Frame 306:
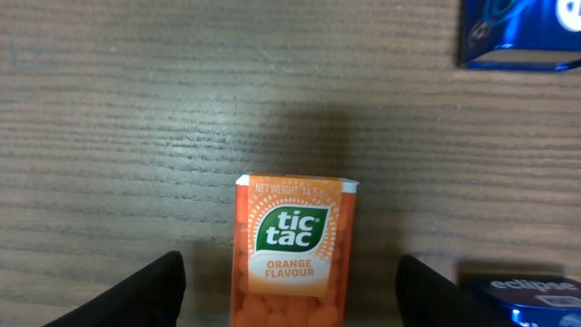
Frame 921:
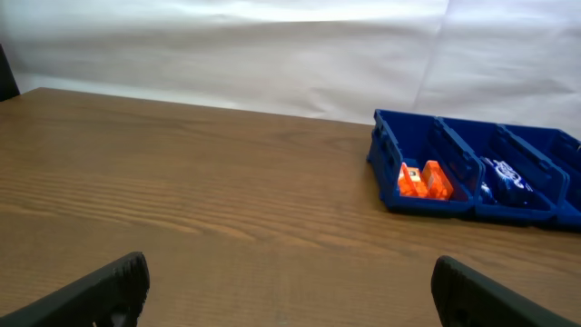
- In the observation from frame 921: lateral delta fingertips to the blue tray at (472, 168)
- 0.209 metres right
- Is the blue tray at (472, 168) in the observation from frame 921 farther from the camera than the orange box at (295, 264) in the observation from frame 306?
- yep
